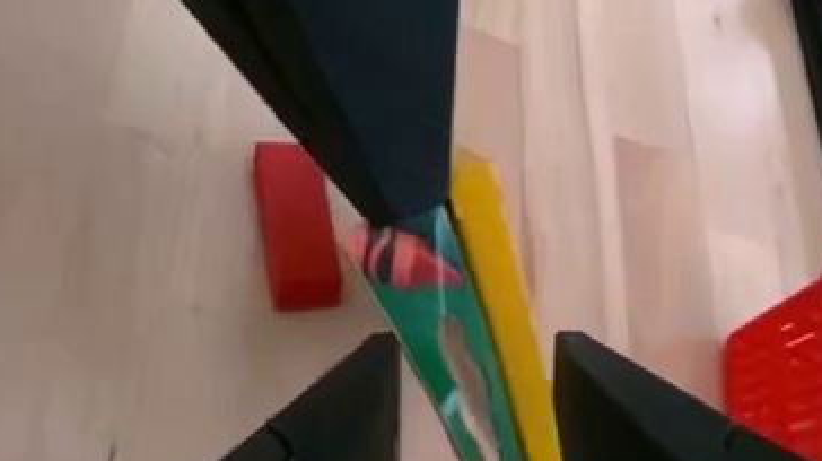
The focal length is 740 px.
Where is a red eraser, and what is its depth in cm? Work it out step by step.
Pixel: (296, 229)
Endpoints: (284, 144), (309, 309)
Size in the image = √((309 - 284)² + (309 - 144)²) = 167 px
True size ≈ 5.1 cm
Depth = focal length × true size / size in the image = 740 × 5.1 / 167 = 22.6 cm
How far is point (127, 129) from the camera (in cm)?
20.3
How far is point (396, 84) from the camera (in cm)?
9.9
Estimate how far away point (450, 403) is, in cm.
11.4
